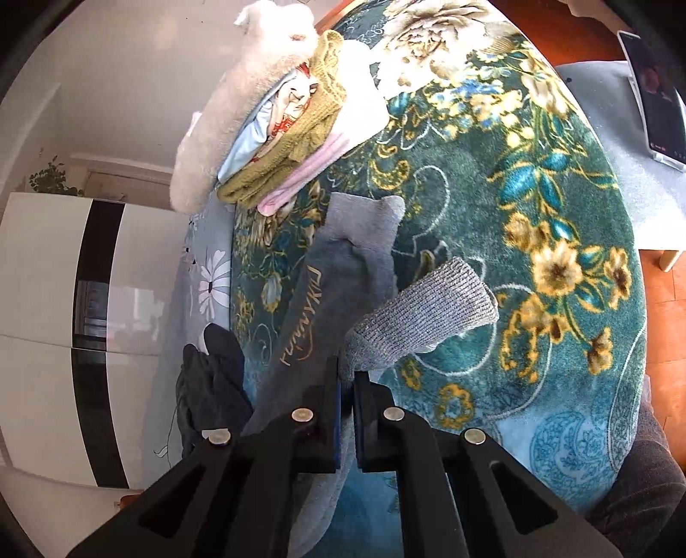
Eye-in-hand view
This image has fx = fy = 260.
Is the surface at 371,493 in front of the surface at 123,313, as seen from the camera?
yes
How far away does the surface at 562,266 sit from the point where this was shot? Give it in cm.
13.4 centimetres
Who's farther from the camera here, the surface at 467,298 or the surface at 222,499?
the surface at 467,298
Work out how far the surface at 253,256 is from the camera's viewpoint. Give it in cm.
51.9 centimetres
Please report the distance between the lens and the surface at 232,350. Give it in cm.
53.4 centimetres
